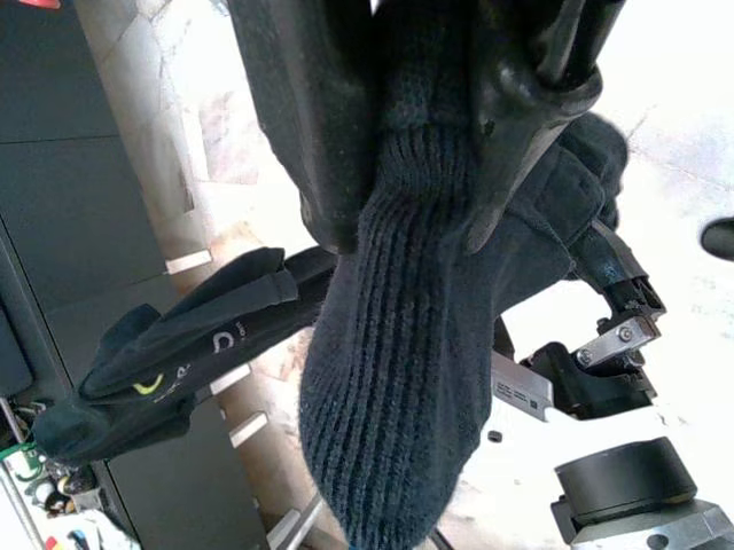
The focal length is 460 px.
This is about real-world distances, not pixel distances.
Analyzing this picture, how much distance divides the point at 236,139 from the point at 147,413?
76.9 centimetres

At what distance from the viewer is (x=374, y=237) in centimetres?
6.3

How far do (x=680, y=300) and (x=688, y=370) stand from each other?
132 millimetres

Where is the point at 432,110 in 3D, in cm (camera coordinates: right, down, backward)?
(0.9, -2.2, -6.0)

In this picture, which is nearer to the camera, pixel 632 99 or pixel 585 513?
pixel 585 513

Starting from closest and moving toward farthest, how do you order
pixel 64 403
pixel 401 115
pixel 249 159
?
1. pixel 401 115
2. pixel 64 403
3. pixel 249 159

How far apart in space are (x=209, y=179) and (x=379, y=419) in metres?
1.342

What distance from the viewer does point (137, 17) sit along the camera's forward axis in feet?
4.102

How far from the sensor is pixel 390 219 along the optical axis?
0.062 m

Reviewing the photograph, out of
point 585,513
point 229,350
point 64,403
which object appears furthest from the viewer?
point 229,350

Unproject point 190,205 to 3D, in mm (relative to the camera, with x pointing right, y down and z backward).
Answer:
(-528, -228, -1372)

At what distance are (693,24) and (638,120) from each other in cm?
14.0

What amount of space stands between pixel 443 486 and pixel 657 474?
16.1 cm

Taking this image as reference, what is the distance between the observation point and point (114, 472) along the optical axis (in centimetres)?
105.2

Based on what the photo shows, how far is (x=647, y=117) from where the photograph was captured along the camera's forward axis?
730mm

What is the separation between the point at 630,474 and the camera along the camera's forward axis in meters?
0.183

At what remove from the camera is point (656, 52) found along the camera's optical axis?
2.315 ft

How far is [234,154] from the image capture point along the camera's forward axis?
47.36 inches

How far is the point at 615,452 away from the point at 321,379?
0.559 feet

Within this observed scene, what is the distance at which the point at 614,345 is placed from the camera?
0.207 m

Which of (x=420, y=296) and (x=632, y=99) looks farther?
(x=632, y=99)

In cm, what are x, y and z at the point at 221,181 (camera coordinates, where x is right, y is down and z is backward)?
(-40.0, -27.5, -126.2)

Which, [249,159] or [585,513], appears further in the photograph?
[249,159]
